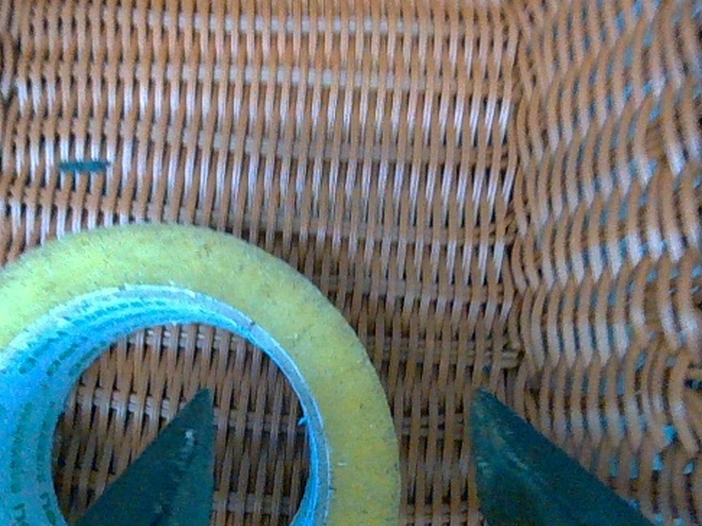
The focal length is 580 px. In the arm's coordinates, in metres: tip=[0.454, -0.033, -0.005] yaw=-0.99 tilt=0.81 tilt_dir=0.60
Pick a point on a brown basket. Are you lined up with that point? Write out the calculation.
Brown basket: at (477, 122)
Going straight down, the gripper lands at: (324, 408)
Error right in the picture ~ 0.053 m
Error up in the picture ~ 0.094 m
Picture right, in the arm's axes = (cos(yaw), sin(yaw)) = (cos(-0.99), sin(-0.99)) = (0.549, -0.836)
Picture up, in the arm's axes = (-sin(yaw), cos(yaw)) = (0.836, 0.549)
Move = error right * picture right + error up * picture up = 0.053 * (0.549, -0.836) + 0.094 * (0.836, 0.549) = (0.108, 0.007) m
Target = tip + move = (0.454, -0.033) + (0.108, 0.007) = (0.562, -0.026) m
Distance to move = sqrt(0.108**2 + 0.007**2) = 0.108 m
Lined up (within 0.02 m)? 0.108 >= 0.02, so no
